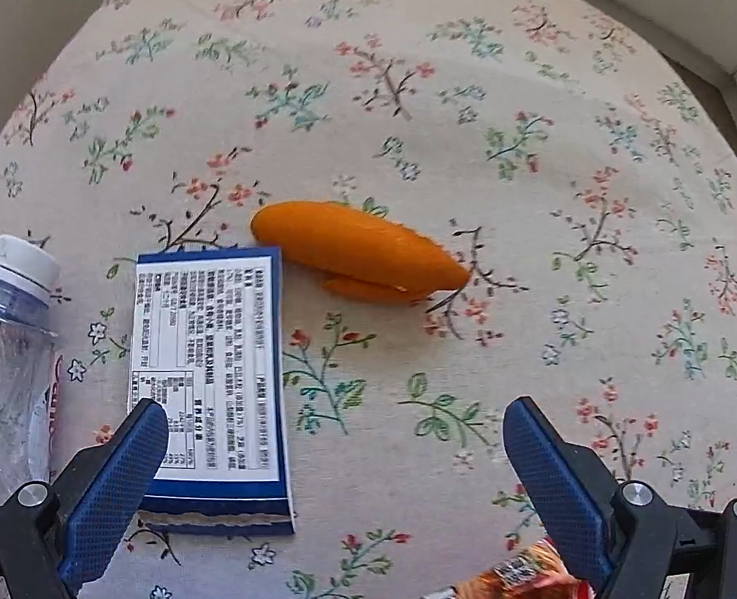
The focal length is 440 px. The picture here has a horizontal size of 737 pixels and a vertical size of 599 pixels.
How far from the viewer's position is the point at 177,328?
0.477 feet

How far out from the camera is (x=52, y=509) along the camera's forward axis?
5.8 cm

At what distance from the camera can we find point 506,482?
0.531 ft

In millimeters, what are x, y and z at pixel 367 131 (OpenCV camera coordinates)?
(0, -80, 198)

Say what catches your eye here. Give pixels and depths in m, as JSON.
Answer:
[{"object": "blue-and-white box", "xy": [211, 376], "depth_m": 0.142}, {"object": "orange peel", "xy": [359, 251], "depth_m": 0.157}, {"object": "table", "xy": [481, 55], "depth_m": 0.225}]

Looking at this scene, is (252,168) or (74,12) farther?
(74,12)

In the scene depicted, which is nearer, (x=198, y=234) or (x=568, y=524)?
(x=568, y=524)

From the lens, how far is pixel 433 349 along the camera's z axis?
175mm

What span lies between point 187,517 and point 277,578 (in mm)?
41

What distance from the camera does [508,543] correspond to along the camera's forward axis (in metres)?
0.15

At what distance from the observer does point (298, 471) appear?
0.15m

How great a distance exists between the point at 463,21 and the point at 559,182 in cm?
12.4

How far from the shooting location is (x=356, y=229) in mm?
158

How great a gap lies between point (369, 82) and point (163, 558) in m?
0.24

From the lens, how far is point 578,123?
225 mm

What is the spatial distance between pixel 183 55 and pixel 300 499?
0.23 meters

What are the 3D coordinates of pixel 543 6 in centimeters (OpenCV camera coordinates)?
(14.0, -22.4, 26.4)

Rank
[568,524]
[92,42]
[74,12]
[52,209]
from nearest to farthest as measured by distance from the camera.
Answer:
[568,524] → [52,209] → [92,42] → [74,12]
